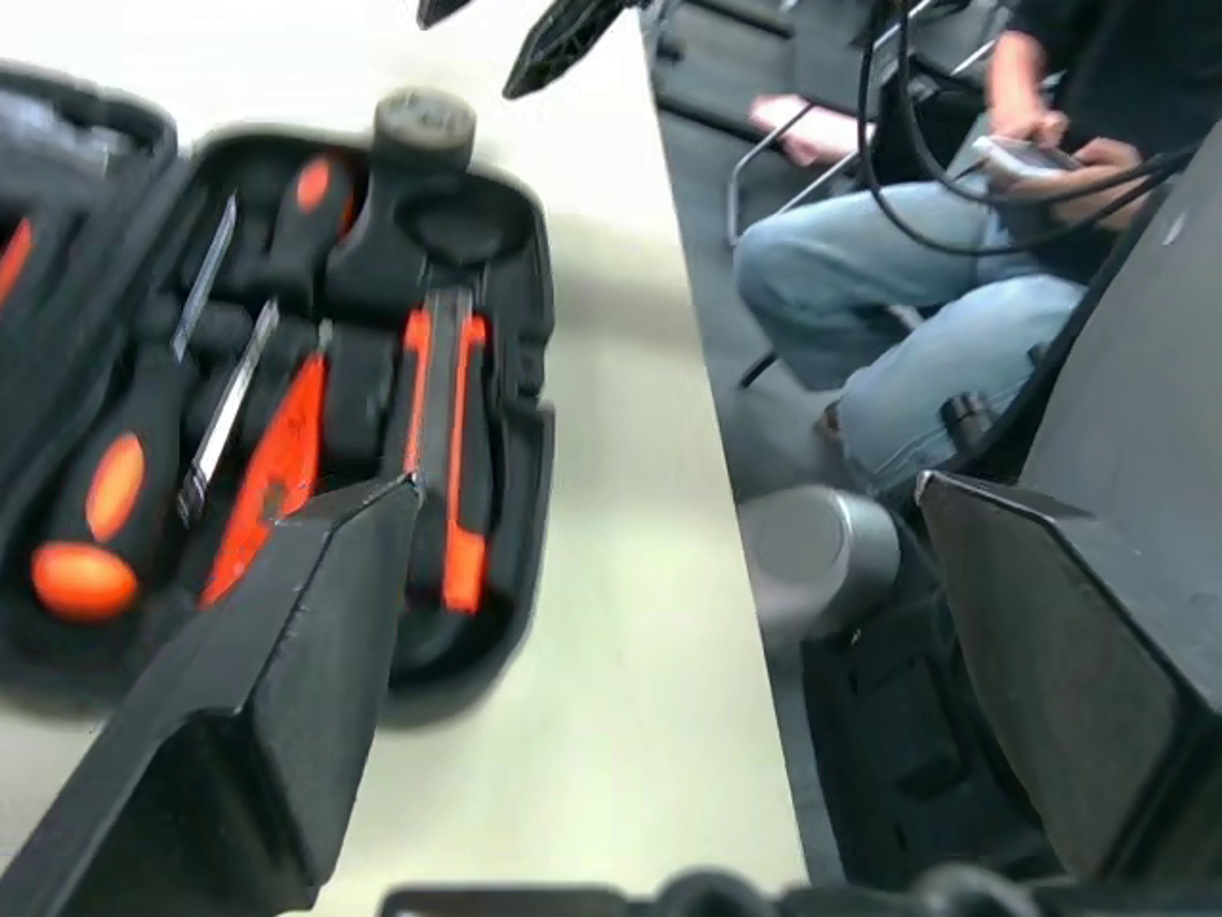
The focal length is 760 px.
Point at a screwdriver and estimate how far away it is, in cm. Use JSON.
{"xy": [281, 472], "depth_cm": 21.5}
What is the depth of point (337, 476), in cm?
23.3
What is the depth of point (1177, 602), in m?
0.067
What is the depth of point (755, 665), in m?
0.263
